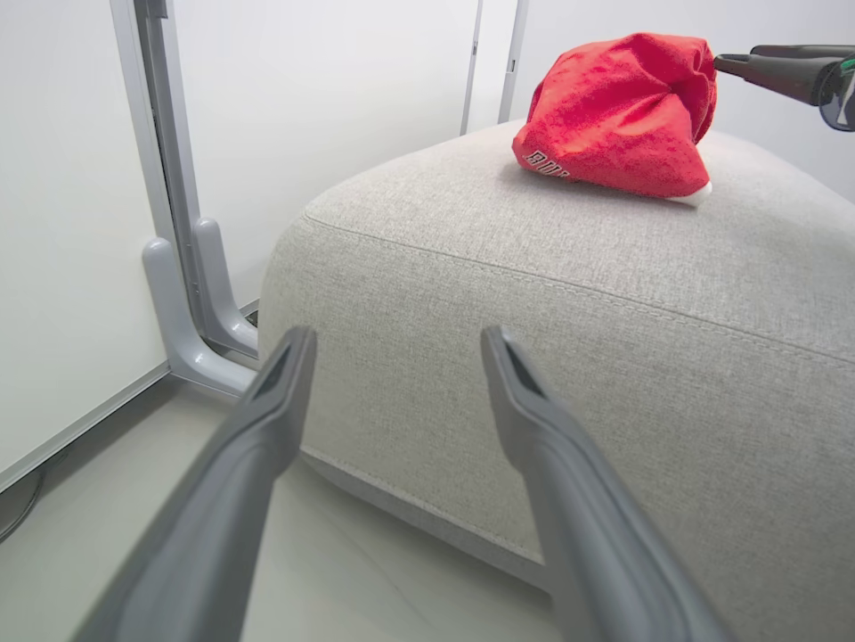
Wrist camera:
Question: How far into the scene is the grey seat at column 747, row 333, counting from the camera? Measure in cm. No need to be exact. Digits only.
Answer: 23

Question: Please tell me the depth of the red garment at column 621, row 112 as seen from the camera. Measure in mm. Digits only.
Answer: 317

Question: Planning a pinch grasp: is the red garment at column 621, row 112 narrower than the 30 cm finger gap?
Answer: yes

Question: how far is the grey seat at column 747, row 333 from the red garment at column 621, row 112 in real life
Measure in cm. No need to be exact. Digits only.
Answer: 18

